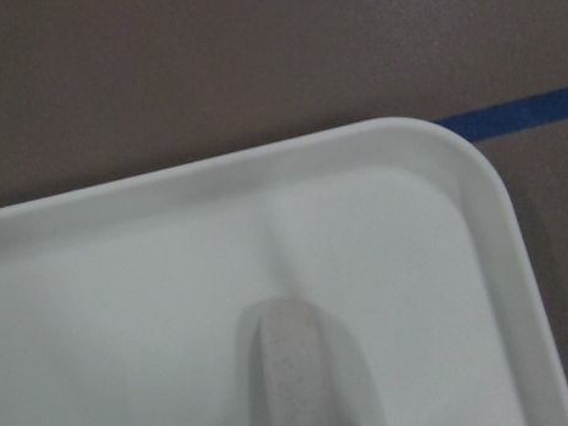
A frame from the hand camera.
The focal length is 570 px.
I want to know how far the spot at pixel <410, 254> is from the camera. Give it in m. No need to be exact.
Roughly 0.17 m from the viewpoint.

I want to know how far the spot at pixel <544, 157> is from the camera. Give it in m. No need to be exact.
Roughly 0.18 m from the viewpoint.

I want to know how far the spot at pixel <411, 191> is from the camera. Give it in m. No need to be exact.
Roughly 0.18 m from the viewpoint.

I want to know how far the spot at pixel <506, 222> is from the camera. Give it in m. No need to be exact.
Roughly 0.17 m from the viewpoint.

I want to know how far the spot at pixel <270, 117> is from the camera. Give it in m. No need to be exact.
Roughly 0.18 m from the viewpoint.

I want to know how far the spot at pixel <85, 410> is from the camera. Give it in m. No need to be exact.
Roughly 0.16 m from the viewpoint.

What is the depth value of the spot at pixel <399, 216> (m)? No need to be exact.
0.18 m, roughly.

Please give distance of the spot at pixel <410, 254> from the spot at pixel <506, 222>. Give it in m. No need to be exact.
Estimated: 0.03 m.

